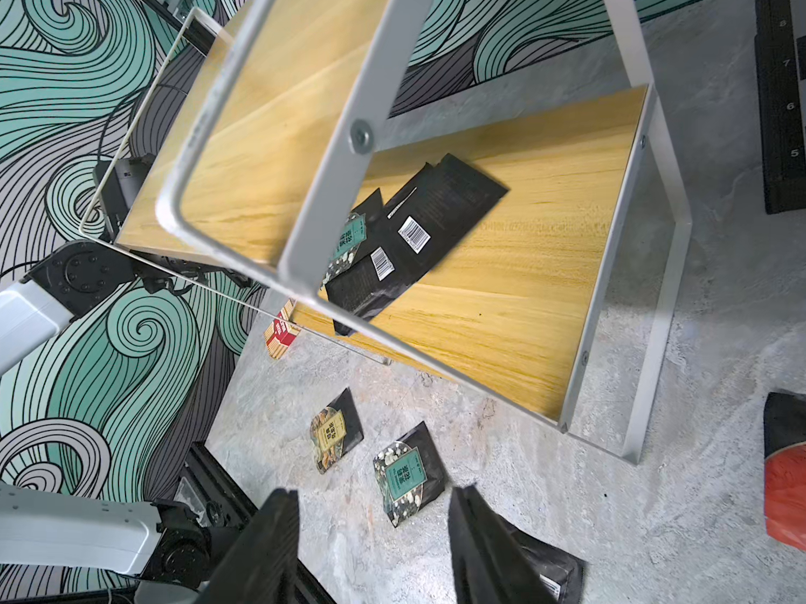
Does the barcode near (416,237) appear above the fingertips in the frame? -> Yes.
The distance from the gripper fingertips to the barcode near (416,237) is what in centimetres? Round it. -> Estimated at 22cm.
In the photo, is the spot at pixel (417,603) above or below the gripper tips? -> The spot at pixel (417,603) appears below the gripper tips in the photo.
